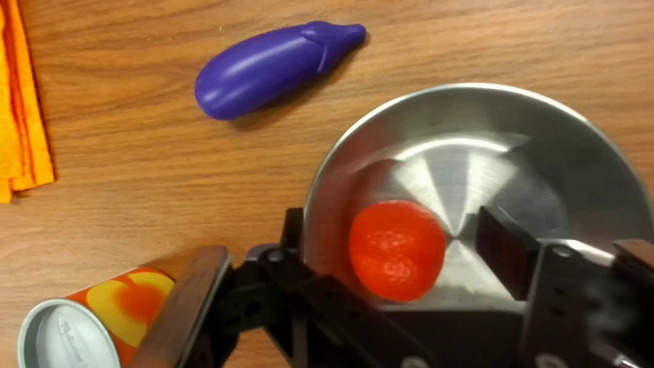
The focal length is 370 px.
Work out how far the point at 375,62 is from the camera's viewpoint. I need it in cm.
18.9

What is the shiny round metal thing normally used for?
Holding, mixing or cooking food

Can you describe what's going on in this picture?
A black gripper with wooden-looking fingertips reaches over a wood-grain tabletop, near a shiny metal bowl or pan with a rounded red object in view over it. A purple toy eggplant lies nearby, and an orange can is on its side toward the lower left. A bit of orange cloth shows at the left edge.

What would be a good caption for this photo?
A robotic gripper works above a tabletop with a metal bowl, toy food and a can.

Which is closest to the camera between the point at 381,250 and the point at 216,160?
point at 381,250

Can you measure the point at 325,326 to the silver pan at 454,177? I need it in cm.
11.9

